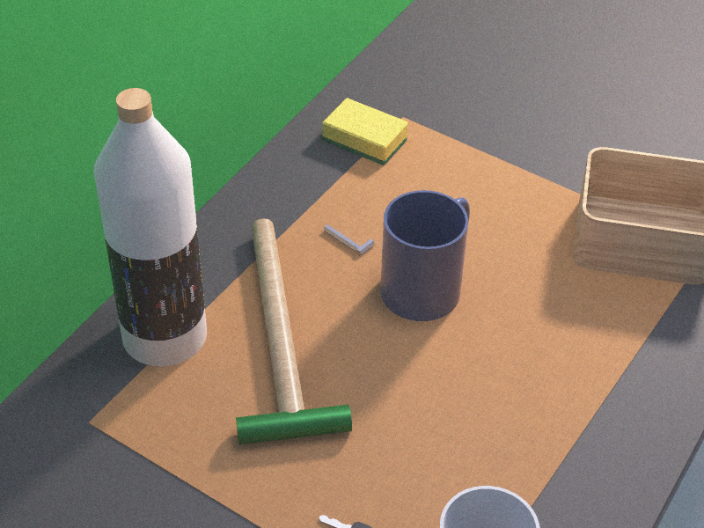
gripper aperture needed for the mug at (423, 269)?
0.08 metres
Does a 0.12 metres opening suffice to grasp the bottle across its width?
yes
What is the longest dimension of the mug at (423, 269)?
0.14 metres
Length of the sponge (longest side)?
0.09 metres
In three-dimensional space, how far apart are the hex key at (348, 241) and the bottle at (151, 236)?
0.31 metres
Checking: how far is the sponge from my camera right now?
1.54 metres
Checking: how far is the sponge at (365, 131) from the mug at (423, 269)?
0.28 metres
